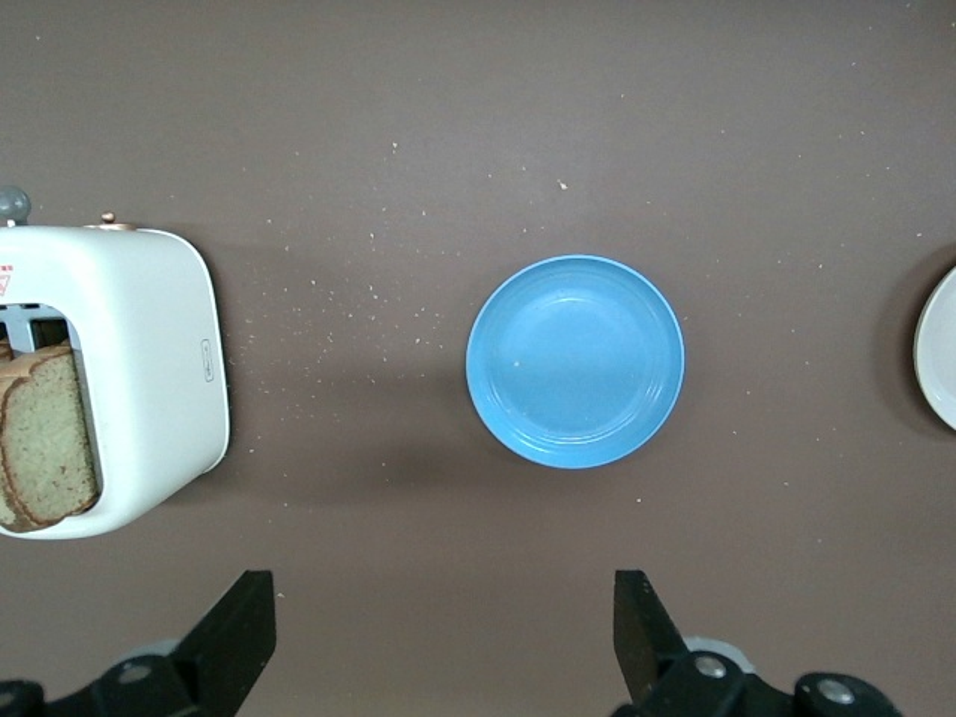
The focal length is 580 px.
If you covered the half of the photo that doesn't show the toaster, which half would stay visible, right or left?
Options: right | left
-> left
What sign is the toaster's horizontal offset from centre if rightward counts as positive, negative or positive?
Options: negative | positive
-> negative
